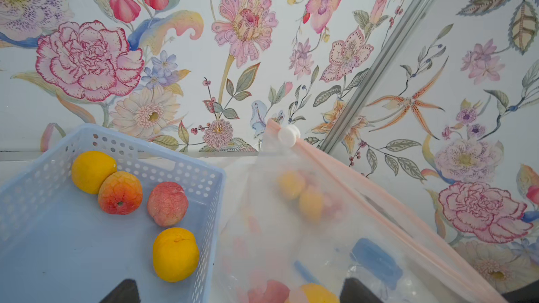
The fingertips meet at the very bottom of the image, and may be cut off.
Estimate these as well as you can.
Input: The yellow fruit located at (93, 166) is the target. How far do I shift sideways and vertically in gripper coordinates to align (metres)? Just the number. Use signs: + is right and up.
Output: -0.226, -0.074
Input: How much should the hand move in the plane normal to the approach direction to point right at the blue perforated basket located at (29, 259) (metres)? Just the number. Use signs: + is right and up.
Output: -0.260, -0.138
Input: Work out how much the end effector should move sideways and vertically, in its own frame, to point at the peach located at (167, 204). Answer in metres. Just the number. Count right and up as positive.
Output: -0.114, -0.128
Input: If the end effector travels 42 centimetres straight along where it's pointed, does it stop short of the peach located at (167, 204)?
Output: no
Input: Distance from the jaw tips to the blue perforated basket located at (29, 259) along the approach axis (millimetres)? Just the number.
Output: 138
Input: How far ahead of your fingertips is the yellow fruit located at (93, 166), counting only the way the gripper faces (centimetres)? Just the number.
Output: 24.8
